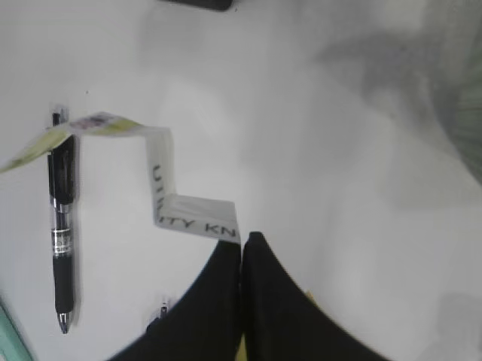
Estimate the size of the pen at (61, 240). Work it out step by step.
Actual size ≈ 12.5 cm
Opposite edges: (61, 144), (61, 328)
Size in the image = 328 − 144 = 184 px
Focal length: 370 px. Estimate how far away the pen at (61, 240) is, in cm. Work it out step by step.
Depth = focal length × actual size / size in the image = 370 × 12.5 / 184 = 25.1 cm
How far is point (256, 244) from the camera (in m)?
0.105
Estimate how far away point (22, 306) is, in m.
0.268
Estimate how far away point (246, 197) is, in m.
0.225
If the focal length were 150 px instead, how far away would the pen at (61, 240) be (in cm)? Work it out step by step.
Depth = focal length × actual size / size in the image = 150 × 12.5 / 184 = 10.2 cm
